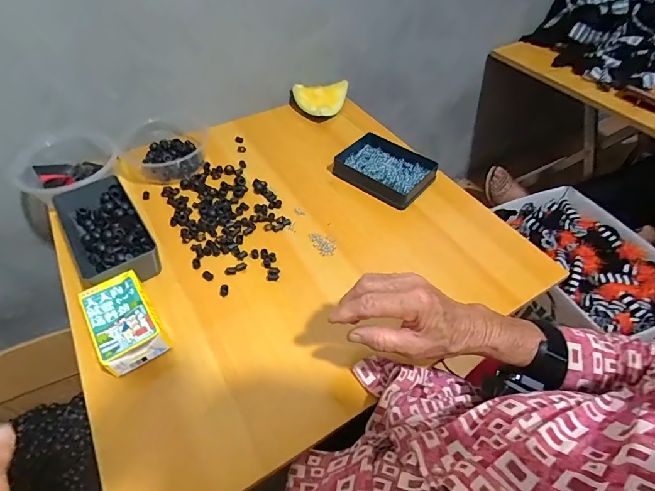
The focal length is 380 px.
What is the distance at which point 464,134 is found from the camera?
1.405 meters

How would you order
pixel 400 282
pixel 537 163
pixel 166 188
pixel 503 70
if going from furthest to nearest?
pixel 537 163 → pixel 503 70 → pixel 166 188 → pixel 400 282

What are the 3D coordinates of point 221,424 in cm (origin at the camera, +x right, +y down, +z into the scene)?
(-11.2, 18.9, 39.7)

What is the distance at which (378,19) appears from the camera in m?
0.904

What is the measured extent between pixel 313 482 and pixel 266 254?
281 millimetres

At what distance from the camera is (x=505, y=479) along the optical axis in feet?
0.797

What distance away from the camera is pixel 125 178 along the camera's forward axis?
64.6cm

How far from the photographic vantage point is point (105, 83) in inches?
24.31

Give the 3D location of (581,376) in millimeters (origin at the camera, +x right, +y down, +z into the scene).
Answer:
(238, 123, 354)

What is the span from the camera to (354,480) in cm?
33.5

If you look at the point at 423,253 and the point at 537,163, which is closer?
the point at 423,253

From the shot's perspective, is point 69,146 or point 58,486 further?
point 58,486

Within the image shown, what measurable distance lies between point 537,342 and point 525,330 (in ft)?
0.047

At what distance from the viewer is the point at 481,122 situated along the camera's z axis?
4.423ft

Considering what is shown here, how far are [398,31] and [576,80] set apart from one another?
0.451 meters

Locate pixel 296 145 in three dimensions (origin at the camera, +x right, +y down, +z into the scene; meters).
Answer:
(-0.060, -0.193, 0.731)

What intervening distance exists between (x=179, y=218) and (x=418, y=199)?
375 millimetres

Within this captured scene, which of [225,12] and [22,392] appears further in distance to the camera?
[22,392]

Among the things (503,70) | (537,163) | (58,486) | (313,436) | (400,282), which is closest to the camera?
(400,282)

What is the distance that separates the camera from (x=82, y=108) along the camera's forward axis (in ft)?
2.071

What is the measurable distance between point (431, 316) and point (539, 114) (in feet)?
4.055

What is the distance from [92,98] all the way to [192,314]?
1.390 ft

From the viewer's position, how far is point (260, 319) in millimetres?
471
